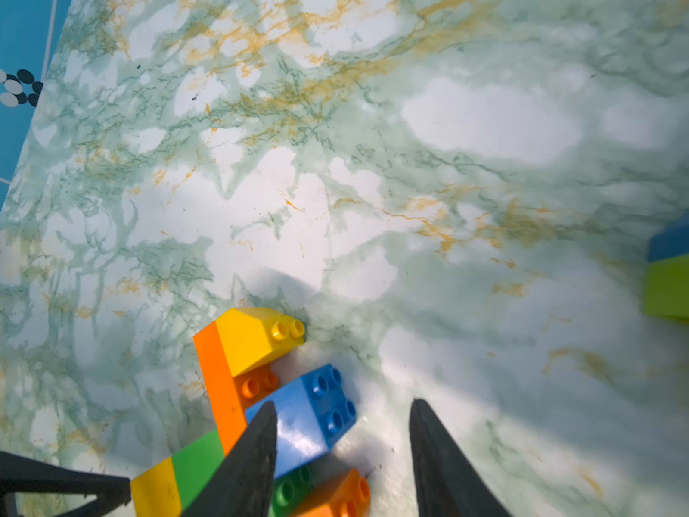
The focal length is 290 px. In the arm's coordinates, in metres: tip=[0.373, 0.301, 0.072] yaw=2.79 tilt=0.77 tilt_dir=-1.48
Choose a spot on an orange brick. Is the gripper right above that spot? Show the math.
Orange brick: pixel (234, 393)
Going straight down, the gripper lands at: (379, 385)
Offset right in the image ~ -0.067 m
Offset up in the image ~ -0.005 m
Image right, in the arm's axes = (cos(yaw), sin(yaw)) = (cos(2.79), sin(2.79)) = (-0.939, 0.344)
Image up, in the arm's axes = (-sin(yaw), cos(yaw)) = (-0.344, -0.939)
Move = offset right * image right + offset up * image up = -0.067 * (-0.939, 0.344) + (-0.005) * (-0.344, -0.939) = (0.065, -0.018) m
New position = tip + move = (0.373, 0.301) + (0.065, -0.018) = (0.438, 0.283) m
Length of the move = sqrt(0.065**2 + (-0.018)**2) = 0.067 m
Lined up (within 0.02 m)? 0.067 >= 0.02, so no
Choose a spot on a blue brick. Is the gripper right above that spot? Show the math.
Blue brick: pixel (315, 408)
Going straight down, the gripper lands at: (379, 385)
Offset right in the image ~ -0.021 m
Offset up in the image ~ -0.006 m
Image right, in the arm's axes = (cos(yaw), sin(yaw)) = (cos(2.79), sin(2.79)) = (-0.939, 0.344)
Image up, in the arm's axes = (-sin(yaw), cos(yaw)) = (-0.344, -0.939)
Move = offset right * image right + offset up * image up = -0.021 * (-0.939, 0.344) + (-0.006) * (-0.344, -0.939) = (0.022, -0.002) m
New position = tip + move = (0.373, 0.301) + (0.022, -0.002) = (0.395, 0.299) m
Length of the move = sqrt(0.022**2 + (-0.002)**2) = 0.022 m
Lined up (within 0.02 m)? 0.022 >= 0.02, so no
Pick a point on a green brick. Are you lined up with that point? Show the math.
Green brick: pixel (197, 462)
Going straight down, the gripper lands at: (379, 385)
Offset right in the image ~ -0.091 m
Offset up in the image ~ -0.039 m
Image right, in the arm's axes = (cos(yaw), sin(yaw)) = (cos(2.79), sin(2.79)) = (-0.939, 0.344)
Image up, in the arm's axes = (-sin(yaw), cos(yaw)) = (-0.344, -0.939)
Move = offset right * image right + offset up * image up = -0.091 * (-0.939, 0.344) + (-0.039) * (-0.344, -0.939) = (0.099, 0.005) m
New position = tip + move = (0.373, 0.301) + (0.099, 0.005) = (0.472, 0.306) m
Length of the move = sqrt(0.099**2 + 0.005**2) = 0.099 m
Lined up (within 0.02 m)? 0.099 >= 0.02, so no
